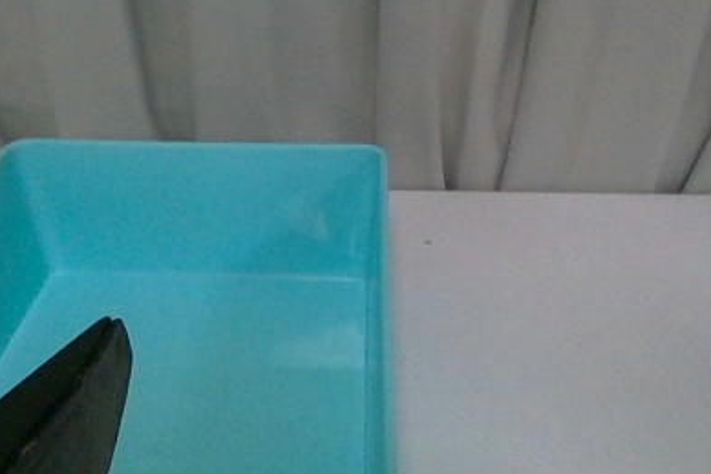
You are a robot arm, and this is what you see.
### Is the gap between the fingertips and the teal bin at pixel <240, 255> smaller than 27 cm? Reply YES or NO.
NO

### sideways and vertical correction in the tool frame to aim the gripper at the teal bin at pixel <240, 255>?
left by 8.1 cm, down by 23.2 cm

